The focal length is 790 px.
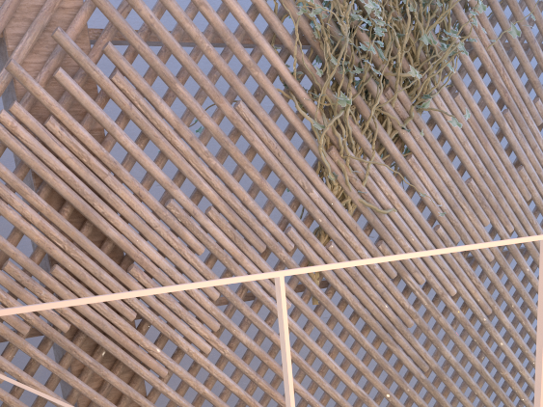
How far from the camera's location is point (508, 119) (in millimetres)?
3617

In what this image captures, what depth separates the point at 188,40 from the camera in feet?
9.59

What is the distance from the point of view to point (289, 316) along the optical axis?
2.96m

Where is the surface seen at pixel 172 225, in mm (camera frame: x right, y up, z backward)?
(-313, -66, -2717)

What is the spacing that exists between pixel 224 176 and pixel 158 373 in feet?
2.16

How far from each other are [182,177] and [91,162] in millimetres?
338

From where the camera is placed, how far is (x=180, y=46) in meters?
2.78

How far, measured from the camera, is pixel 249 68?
115 inches

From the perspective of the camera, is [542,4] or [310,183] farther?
[542,4]

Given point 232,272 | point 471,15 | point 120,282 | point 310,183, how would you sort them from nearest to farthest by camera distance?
point 120,282 < point 232,272 < point 310,183 < point 471,15

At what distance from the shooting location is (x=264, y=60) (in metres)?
4.61

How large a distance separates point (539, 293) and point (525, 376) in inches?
90.4

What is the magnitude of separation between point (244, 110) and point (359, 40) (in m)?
0.55

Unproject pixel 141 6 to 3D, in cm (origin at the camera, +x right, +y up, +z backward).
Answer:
(-37, 51, -272)

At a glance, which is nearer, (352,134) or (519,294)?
(352,134)

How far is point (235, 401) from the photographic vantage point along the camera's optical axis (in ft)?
14.5

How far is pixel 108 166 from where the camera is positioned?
2.62 metres

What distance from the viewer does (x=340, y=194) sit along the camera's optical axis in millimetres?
3136

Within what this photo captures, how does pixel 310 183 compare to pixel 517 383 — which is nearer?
pixel 310 183

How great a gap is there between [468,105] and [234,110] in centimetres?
108

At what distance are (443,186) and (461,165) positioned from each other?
0.66 feet

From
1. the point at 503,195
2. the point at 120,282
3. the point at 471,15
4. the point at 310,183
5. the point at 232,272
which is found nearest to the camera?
the point at 120,282

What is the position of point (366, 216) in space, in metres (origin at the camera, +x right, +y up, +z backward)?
(0.35, -0.05, -3.18)
